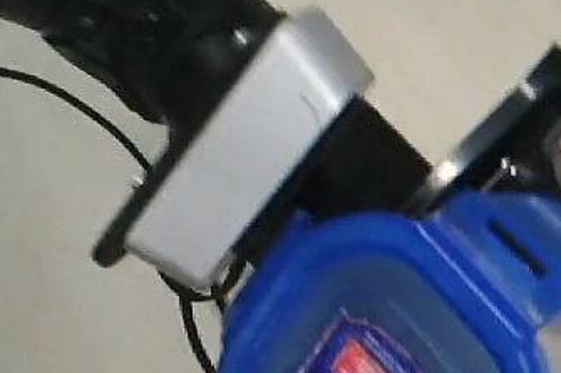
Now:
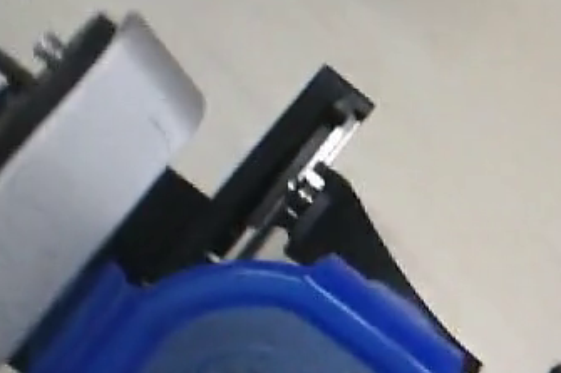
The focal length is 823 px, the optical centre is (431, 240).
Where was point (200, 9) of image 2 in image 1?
[482, 30]
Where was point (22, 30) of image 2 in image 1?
hidden
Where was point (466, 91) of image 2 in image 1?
out of view
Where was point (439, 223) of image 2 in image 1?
out of view
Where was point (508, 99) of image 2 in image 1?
out of view
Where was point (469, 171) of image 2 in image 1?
out of view
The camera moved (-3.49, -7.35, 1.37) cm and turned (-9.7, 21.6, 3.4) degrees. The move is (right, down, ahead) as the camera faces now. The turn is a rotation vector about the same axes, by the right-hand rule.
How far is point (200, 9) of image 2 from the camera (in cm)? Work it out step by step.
Match in image 1: (482, 30)
Lens distortion: small
With the camera's turn undone = (482, 30) rotated by (9.7, -21.6, -3.4) degrees = (136, -138)
Shift in y = -138 - 9 = -147 px
Pixels from centre = -138 - 240 = -378 px
Depth = (focal length × move down - pixels from centre × move ahead) / shift = (823 × (-7.35) - (-378) × 1.37) / (-147) = (-6049.05 - (-517.86)) / (-147) = -5531.19 / (-147) = 37.6 cm
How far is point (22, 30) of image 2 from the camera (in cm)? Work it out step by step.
Match in image 1: hidden, so can't triangulate
Depth ≈ 36.0 cm
